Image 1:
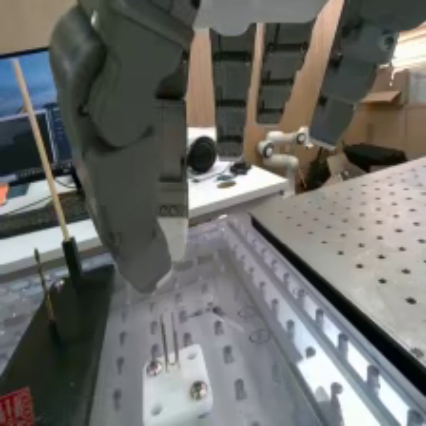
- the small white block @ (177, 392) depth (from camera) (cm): 15.4
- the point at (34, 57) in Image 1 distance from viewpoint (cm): 86.5
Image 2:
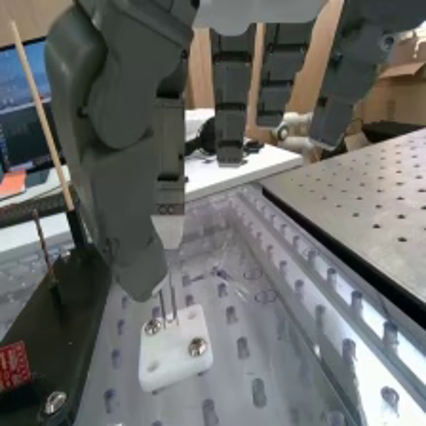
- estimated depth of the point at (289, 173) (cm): 38.8
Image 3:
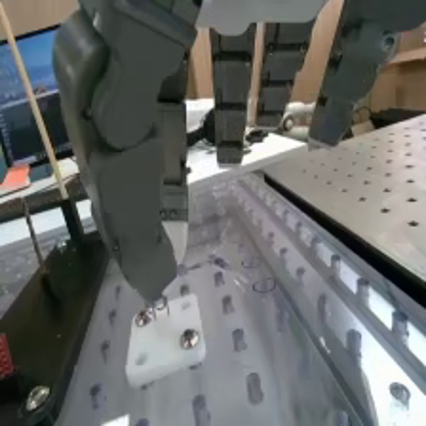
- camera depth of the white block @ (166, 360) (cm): 12.7
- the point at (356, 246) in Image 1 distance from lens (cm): 27.2
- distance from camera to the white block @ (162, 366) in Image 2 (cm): 13.9
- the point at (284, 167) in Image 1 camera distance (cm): 270.4
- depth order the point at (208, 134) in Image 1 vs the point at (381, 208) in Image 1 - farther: point at (208, 134) in Image 1
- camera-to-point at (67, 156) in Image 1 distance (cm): 91.2
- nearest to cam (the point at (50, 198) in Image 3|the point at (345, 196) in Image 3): point at (345, 196) in Image 3
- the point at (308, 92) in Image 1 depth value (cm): 288.3
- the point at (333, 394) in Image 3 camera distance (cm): 10.6
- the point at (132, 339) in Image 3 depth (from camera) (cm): 14.3
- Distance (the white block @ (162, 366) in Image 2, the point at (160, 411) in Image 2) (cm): 1.7
